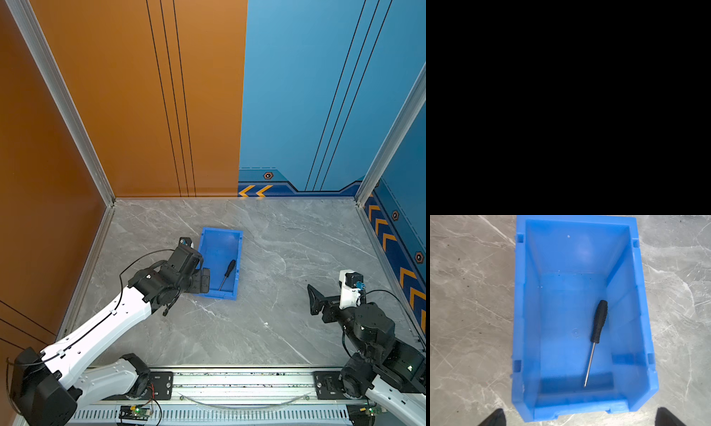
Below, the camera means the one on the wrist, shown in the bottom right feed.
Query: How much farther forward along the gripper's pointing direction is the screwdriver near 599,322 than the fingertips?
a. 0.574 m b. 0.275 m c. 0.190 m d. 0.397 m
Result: c
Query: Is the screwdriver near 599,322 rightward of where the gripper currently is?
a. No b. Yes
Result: b
